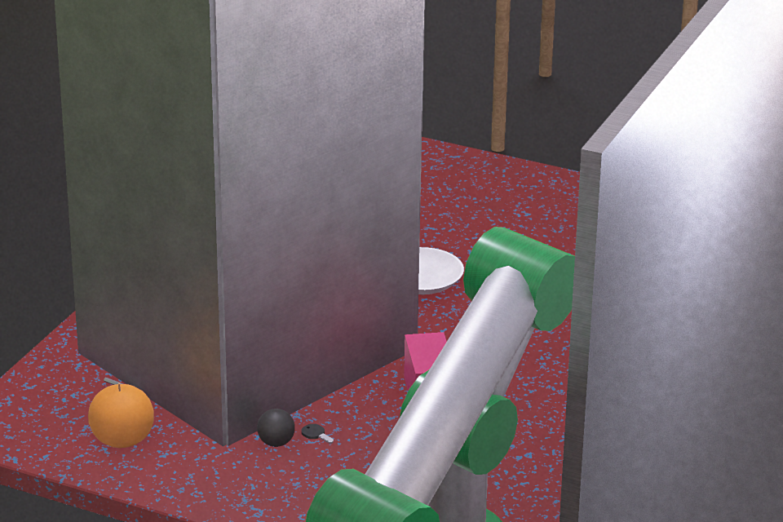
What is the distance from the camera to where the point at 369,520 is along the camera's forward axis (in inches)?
82.46

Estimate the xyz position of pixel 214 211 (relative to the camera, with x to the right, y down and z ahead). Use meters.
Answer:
(-0.195, -0.054, 2.558)

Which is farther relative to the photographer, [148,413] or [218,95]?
[148,413]

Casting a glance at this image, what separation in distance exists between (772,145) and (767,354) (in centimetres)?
35.4

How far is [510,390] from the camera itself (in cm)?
282.3

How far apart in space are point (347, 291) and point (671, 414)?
42.0 cm

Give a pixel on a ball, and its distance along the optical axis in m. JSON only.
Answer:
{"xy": [276, 427], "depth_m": 2.687}

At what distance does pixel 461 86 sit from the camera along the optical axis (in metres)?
5.13

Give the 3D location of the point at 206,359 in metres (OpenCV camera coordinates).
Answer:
(-0.212, 0.113, 2.674)

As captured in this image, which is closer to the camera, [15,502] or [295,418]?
[295,418]

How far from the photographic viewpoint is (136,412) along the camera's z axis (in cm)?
267.4

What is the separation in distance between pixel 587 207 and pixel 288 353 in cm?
66.0

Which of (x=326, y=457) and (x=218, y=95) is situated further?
(x=326, y=457)

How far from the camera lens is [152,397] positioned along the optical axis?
2.79 m

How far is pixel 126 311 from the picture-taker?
2.77 meters

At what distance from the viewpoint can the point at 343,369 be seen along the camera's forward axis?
110.76 inches

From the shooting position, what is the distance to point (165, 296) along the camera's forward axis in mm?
2691

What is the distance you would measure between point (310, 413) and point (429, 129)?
2.23 meters
